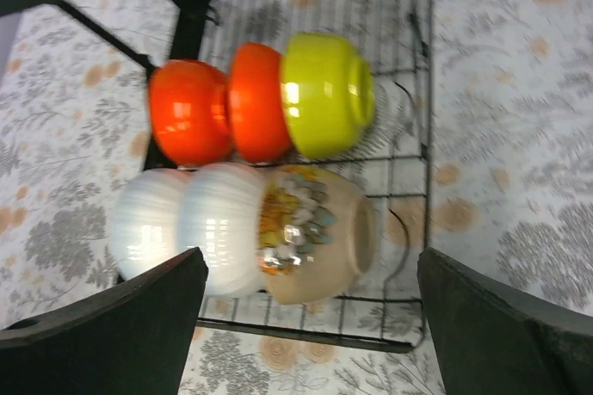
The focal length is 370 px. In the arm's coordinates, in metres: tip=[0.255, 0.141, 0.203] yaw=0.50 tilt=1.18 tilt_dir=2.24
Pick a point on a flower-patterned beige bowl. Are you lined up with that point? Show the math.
Flower-patterned beige bowl: at (318, 233)
Going straight down, the gripper lands at: (399, 288)
Error right in the image ≈ -0.032 m
Error up in the image ≈ 0.030 m
Image right, in the arm's axes = (cos(yaw), sin(yaw)) = (cos(0.50), sin(0.50)) = (0.878, 0.479)
Image up, in the arm's axes = (-sin(yaw), cos(yaw)) = (-0.479, 0.878)
Move = error right × image right + error up × image up = -0.032 × (0.878, 0.479) + 0.030 × (-0.479, 0.878) = (-0.042, 0.011) m
Goal = tip + move = (0.255, 0.141) + (-0.042, 0.011) = (0.213, 0.152) m
Length of the move = √((-0.042)² + 0.011²) = 0.043 m
Lined up (within 0.02 m)? 0.043 ≥ 0.02, so no
